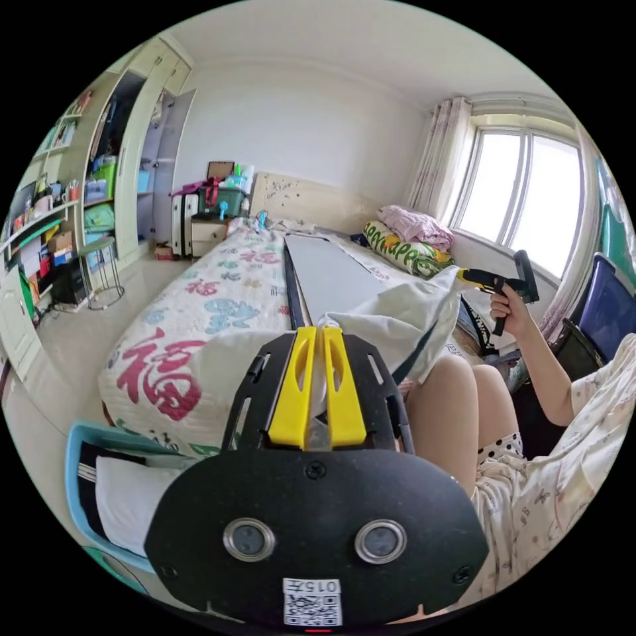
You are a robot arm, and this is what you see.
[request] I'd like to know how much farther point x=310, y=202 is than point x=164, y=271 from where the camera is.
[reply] 0.86 metres
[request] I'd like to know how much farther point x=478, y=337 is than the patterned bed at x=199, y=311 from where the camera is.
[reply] 0.38 metres
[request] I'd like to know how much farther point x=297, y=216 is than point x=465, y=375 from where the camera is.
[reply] 2.91 metres
